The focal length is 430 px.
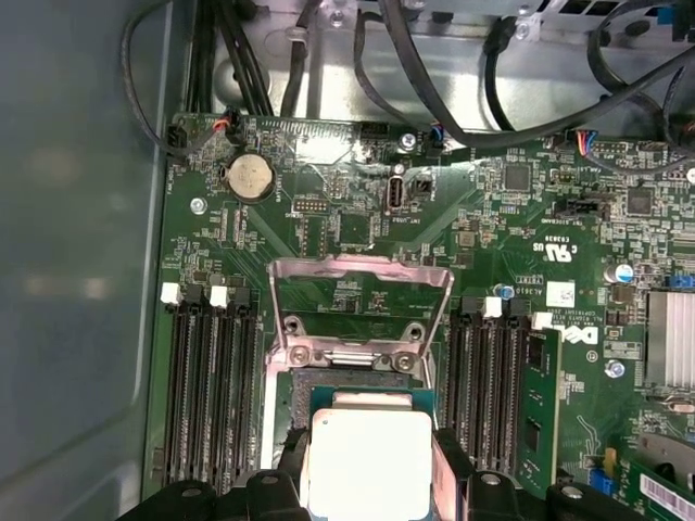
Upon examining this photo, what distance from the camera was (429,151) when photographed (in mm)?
194

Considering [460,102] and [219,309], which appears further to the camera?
[460,102]

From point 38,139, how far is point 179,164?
0.273 feet

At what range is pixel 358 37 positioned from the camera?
0.553ft

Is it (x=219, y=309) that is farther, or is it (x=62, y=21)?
(x=219, y=309)

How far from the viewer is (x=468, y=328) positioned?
19.1 cm

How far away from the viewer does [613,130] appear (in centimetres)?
21.3

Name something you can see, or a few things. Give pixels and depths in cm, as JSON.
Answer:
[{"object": "motherboard", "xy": [359, 232], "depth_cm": 19.7}]

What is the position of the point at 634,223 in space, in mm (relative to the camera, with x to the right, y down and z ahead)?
(135, -20, 199)

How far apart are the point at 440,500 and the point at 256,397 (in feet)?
0.303

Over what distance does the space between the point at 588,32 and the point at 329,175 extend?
15.4cm

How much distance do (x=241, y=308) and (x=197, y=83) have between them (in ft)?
0.385

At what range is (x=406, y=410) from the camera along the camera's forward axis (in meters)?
0.150

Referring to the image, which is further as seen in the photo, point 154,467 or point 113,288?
point 154,467

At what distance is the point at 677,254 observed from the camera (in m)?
0.198

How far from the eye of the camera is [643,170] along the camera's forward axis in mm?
190

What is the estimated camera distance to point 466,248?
197 mm

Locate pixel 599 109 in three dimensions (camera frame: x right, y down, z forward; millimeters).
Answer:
(111, -68, 187)
